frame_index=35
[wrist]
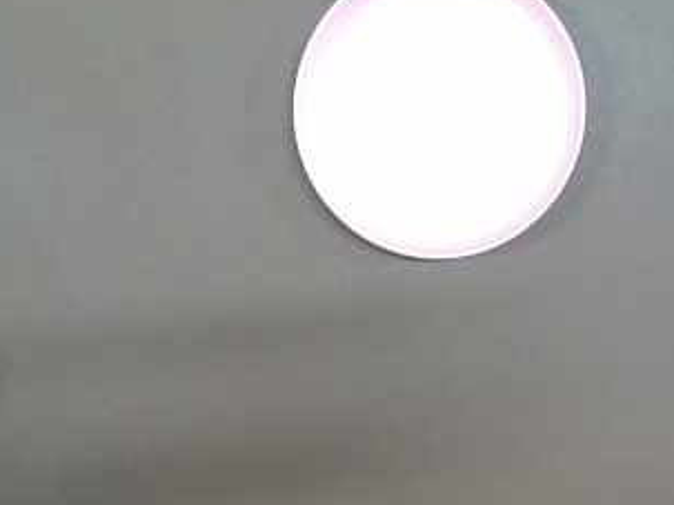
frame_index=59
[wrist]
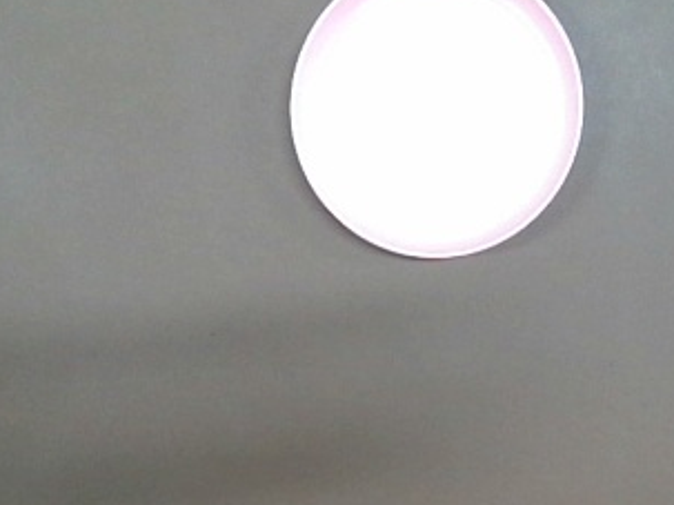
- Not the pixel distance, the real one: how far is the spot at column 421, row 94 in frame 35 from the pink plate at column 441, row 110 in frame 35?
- A string stretched from the spot at column 421, row 94 in frame 35 to the pink plate at column 441, row 110 in frame 35 would measure 0.7 inches.
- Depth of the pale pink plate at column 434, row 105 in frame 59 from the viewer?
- The pale pink plate at column 434, row 105 in frame 59 lies at roughly 23.8 inches from the camera.
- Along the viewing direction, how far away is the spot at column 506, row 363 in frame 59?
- The distance between the camera and the spot at column 506, row 363 in frame 59 comes out to 24.5 inches.
